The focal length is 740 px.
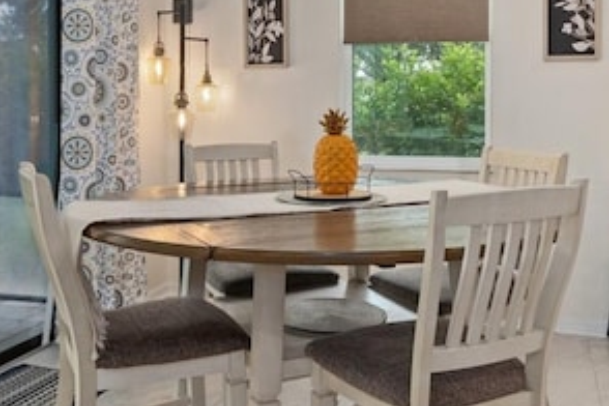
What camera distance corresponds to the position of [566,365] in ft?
11.4

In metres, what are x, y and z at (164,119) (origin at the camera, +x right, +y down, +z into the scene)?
(-0.86, -0.52, 4.56)

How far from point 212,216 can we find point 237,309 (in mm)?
517

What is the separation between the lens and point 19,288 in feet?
11.9

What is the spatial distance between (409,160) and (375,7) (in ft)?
2.87

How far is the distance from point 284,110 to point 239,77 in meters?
0.34

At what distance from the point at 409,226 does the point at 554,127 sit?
213cm

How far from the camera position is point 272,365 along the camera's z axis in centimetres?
195

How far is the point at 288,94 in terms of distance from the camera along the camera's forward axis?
428cm

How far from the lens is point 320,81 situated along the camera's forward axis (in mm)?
4212

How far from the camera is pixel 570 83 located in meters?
3.80

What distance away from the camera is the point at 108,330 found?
204cm

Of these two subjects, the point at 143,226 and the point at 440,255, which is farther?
the point at 143,226

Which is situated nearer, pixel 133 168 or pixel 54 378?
pixel 54 378

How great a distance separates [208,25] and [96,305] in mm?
2708

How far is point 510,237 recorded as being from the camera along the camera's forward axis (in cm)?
169

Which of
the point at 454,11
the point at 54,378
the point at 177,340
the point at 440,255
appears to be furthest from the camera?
the point at 454,11

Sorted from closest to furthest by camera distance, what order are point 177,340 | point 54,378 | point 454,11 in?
1. point 177,340
2. point 54,378
3. point 454,11

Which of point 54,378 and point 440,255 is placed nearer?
point 440,255

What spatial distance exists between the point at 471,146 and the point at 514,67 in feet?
1.59

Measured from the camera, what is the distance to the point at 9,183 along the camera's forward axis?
3522 mm

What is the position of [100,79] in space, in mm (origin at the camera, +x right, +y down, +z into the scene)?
(-1028, -624, 3707)

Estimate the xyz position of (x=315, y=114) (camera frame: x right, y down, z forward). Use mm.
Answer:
(66, -510, 4231)
